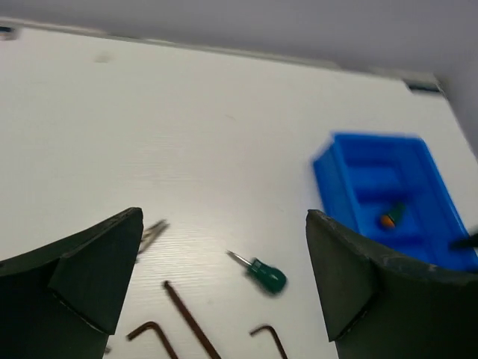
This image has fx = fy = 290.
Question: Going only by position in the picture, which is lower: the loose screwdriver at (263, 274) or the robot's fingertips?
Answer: the loose screwdriver at (263, 274)

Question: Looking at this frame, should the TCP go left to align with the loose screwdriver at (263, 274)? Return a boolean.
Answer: false

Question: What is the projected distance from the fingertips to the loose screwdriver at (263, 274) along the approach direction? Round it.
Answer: 8 cm

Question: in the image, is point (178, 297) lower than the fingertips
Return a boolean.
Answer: true

